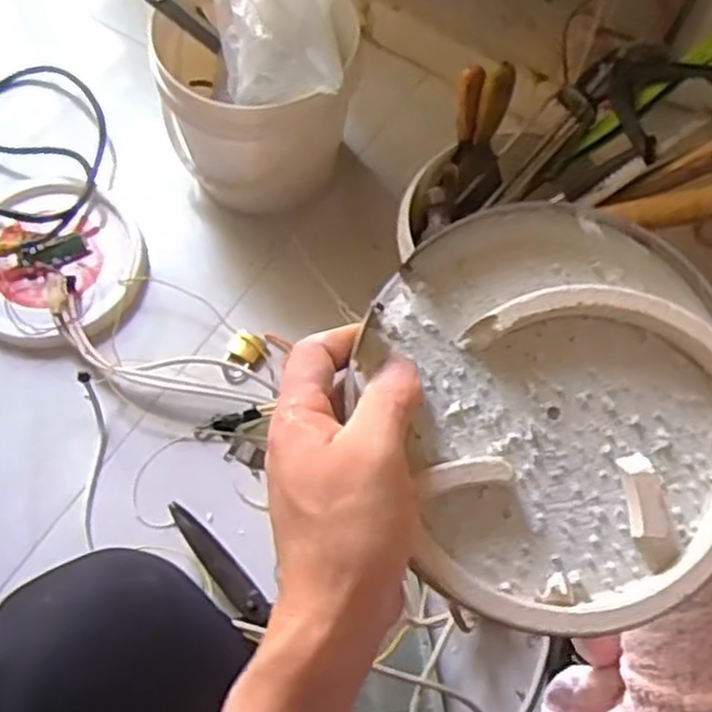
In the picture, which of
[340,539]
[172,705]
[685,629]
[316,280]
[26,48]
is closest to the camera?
[340,539]

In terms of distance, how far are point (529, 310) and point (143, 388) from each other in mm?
609

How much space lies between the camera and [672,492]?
390 mm

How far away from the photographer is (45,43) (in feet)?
6.635

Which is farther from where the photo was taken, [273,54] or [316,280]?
[316,280]

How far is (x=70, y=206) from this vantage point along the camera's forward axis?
995mm

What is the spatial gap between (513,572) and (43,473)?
2.102 feet

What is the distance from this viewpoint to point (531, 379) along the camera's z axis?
0.384 metres

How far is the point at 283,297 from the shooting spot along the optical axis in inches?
37.91

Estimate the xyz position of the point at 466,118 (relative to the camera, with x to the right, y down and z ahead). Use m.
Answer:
(0.112, -0.242, 0.831)

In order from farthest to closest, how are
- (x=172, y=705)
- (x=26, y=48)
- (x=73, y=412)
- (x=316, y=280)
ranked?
1. (x=26, y=48)
2. (x=316, y=280)
3. (x=73, y=412)
4. (x=172, y=705)

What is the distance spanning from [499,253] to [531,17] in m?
0.754

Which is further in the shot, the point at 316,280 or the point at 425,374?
the point at 316,280

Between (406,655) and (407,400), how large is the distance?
50.9 centimetres

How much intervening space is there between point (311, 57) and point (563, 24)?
1.278 feet

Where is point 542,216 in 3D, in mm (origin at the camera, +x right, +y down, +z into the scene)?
(91, -68, 399)

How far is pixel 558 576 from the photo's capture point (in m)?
0.361

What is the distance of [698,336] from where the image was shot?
39.2 centimetres

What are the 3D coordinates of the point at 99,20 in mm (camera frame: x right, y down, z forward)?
(-668, -870, 2072)

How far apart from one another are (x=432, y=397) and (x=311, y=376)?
0.059 metres

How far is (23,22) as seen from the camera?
77.07 inches

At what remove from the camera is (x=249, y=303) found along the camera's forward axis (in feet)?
3.147

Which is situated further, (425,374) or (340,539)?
(425,374)
